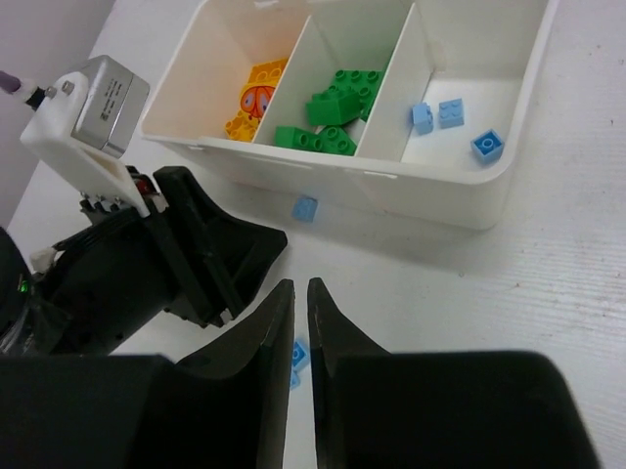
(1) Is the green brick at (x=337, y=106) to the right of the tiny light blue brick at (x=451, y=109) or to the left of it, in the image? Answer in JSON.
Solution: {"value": "left"}
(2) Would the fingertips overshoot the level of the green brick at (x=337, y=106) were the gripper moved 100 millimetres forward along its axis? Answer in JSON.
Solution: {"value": false}
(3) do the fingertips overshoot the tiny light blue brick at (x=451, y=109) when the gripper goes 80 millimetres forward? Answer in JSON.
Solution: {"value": false}
